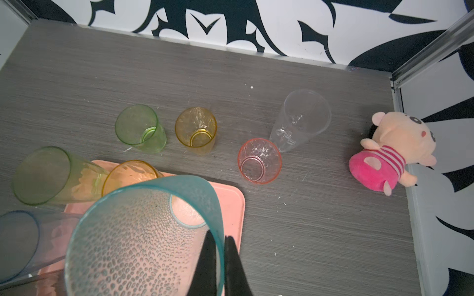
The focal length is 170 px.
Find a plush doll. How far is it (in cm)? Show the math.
Position in the image: (402, 143)
Edges: (377, 191), (415, 117)
Size in pixels = √((415 − 377)² + (191 − 117)²) = 83 px
True size ≈ 16.7 cm
Depth = focal length × true size ÷ size in pixels = 170 × 16.7 ÷ 83 = 34.2 cm
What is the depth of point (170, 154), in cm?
40.9
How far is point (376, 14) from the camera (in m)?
0.391
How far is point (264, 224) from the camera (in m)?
0.365
